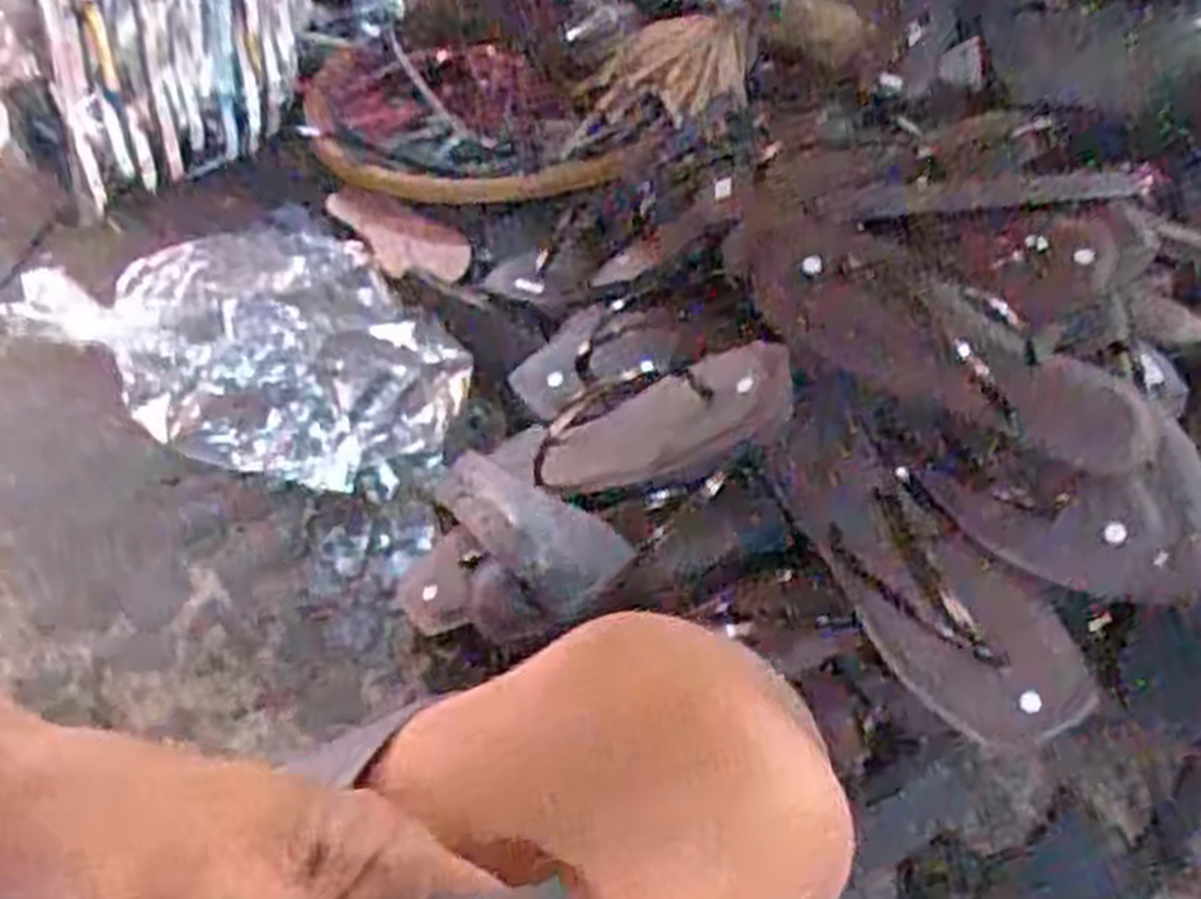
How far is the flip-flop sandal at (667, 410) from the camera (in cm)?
77.0
